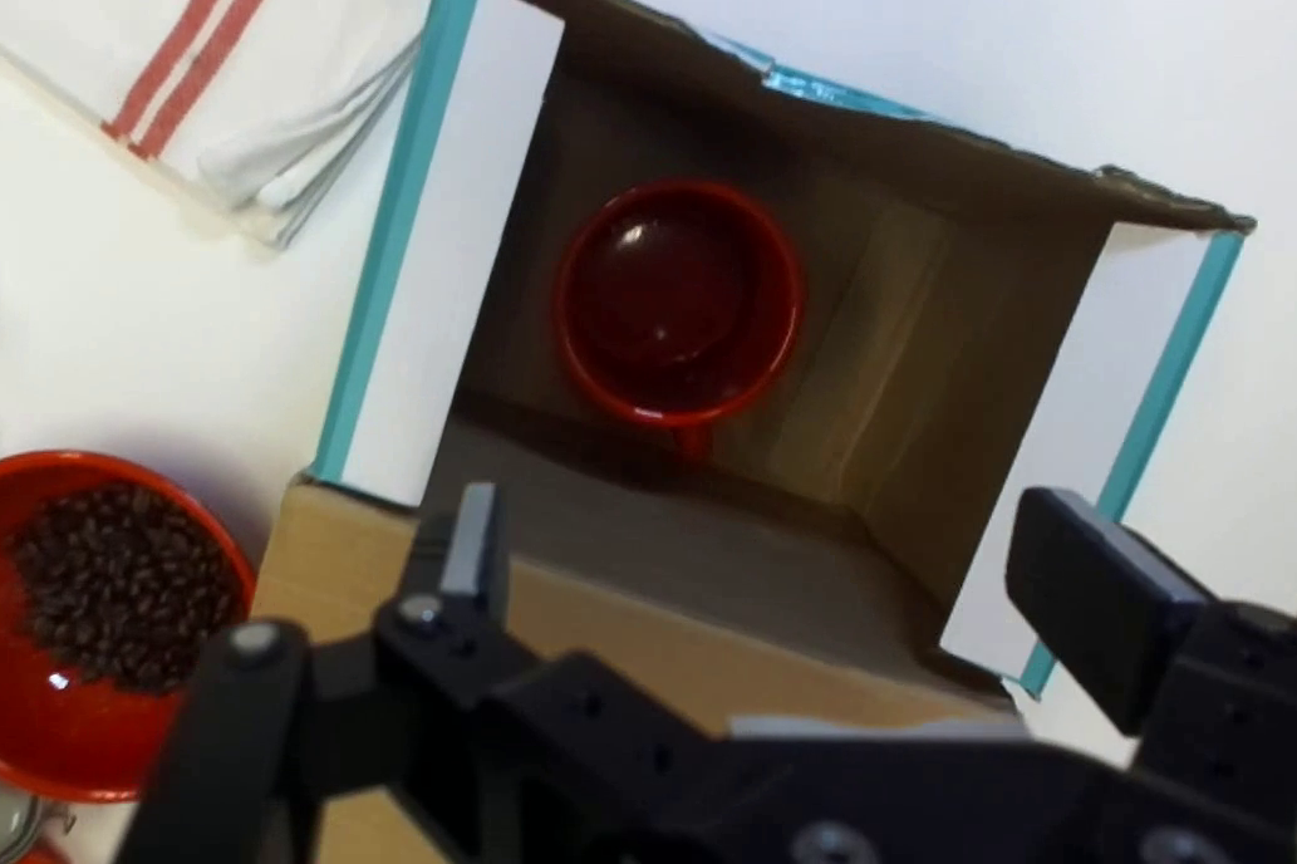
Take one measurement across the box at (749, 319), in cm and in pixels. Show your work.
Real span: about 23.7 cm
Opposite edges: (382, 209), (1155, 441)
Span in pixels = sqrt((1155 - 382)^2 + (441 - 209)^2) = 807 px
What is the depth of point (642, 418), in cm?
35.6
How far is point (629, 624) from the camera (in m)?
0.290
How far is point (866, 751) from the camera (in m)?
0.095
